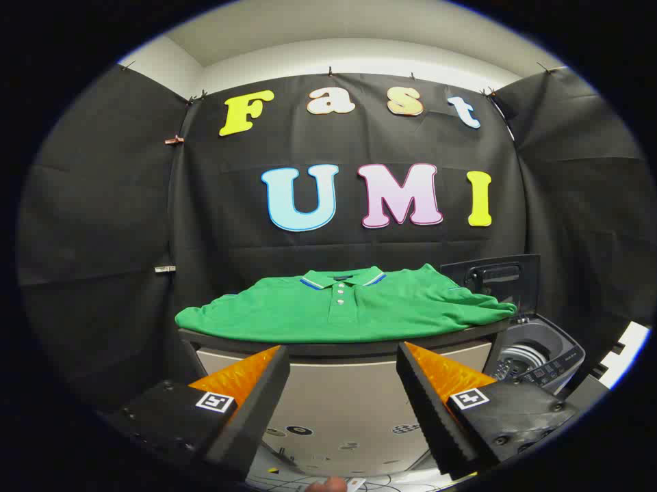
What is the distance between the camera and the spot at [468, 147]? 90.8 cm
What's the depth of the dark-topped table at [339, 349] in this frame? 19.2 cm
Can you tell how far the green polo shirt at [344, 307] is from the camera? 27.3 cm
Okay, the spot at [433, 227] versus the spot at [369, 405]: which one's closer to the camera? the spot at [369, 405]
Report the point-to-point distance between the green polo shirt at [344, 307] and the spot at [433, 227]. 81.4 cm
